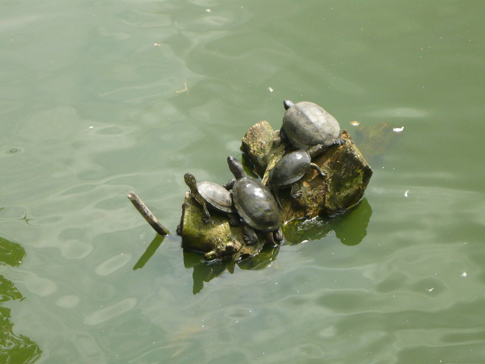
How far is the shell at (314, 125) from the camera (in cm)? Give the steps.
Edges: (280, 129), (340, 129)
Real span ≈ 17.4 cm
Span in the image = 340 - 280 = 60 px
Focal length ≈ 1400 px
Depth = focal length × real span / span in the image = 1400 × 17.4 / 60 = 406.0 cm
